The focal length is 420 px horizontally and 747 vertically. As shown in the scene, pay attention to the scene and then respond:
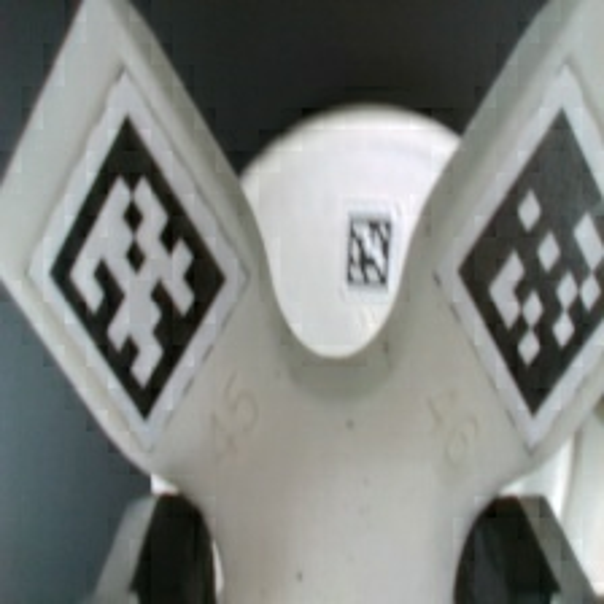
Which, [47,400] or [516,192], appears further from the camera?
[47,400]

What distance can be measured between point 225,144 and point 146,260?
13.8cm

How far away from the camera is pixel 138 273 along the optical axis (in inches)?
2.60

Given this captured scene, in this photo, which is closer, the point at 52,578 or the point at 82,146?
the point at 82,146

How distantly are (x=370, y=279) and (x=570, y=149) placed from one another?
122mm

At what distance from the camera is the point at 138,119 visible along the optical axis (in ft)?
0.204

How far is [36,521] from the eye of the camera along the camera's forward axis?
0.762 feet

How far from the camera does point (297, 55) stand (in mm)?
192

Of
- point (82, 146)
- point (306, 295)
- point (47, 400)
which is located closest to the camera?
point (82, 146)

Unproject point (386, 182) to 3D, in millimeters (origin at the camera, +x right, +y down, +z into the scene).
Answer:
(34, -27, 177)

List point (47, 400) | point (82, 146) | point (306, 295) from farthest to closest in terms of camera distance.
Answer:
1. point (47, 400)
2. point (306, 295)
3. point (82, 146)

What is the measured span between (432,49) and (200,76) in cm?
10.4

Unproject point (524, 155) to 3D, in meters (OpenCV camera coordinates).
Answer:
(0.032, -0.012, 0.063)

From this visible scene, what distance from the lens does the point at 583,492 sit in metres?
0.206

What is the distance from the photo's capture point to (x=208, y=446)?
0.072m

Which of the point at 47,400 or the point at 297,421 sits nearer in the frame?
the point at 297,421

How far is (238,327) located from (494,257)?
40mm

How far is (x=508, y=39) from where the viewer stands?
0.622ft

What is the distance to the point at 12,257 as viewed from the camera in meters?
0.065

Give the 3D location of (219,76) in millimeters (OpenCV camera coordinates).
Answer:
(-39, -56, 194)

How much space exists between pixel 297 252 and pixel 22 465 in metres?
0.165

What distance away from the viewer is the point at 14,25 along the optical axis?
186 mm
